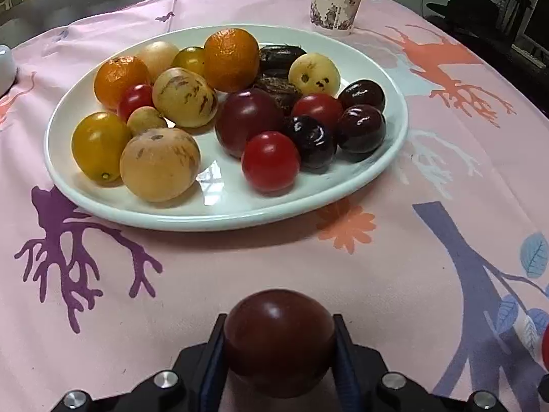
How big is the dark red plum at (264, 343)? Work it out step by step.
Actual span ≈ 3.7 cm
Opposite edges: (225, 343), (335, 343)
Span in pixels = 335 - 225 = 110 px
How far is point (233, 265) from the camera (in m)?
0.147
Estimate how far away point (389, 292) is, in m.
0.146
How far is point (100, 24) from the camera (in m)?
0.358
